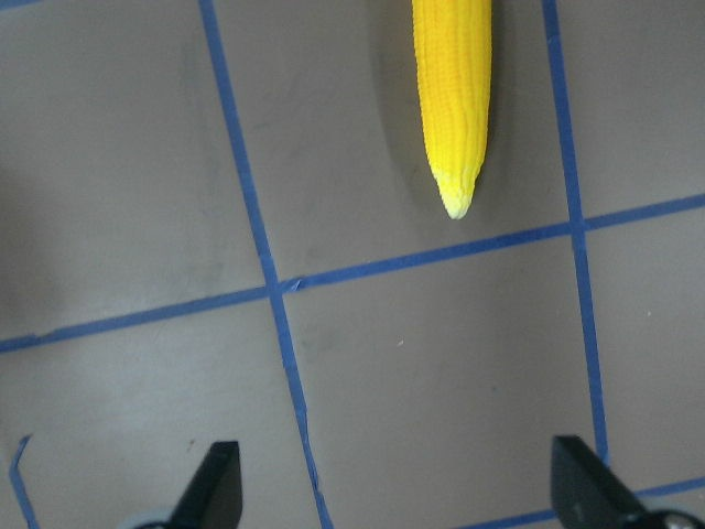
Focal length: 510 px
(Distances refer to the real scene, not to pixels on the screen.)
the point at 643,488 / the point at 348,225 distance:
34.0 centimeters.
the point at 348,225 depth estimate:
38.7 centimeters.
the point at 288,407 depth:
41.5 centimeters.
